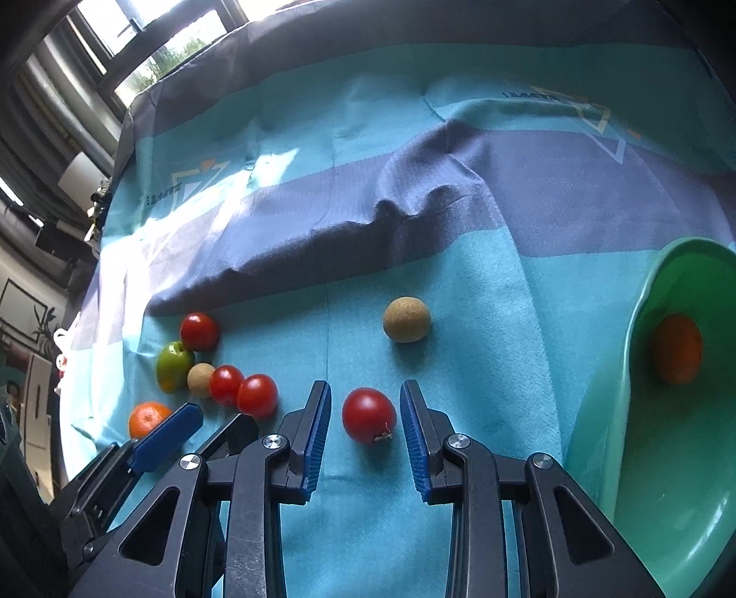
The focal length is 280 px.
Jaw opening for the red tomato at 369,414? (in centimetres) around 2.7 centimetres
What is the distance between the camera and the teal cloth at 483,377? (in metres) around 0.124 metres
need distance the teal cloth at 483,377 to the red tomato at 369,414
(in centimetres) around 5.7 centimetres
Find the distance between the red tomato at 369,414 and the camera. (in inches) around 5.1 inches
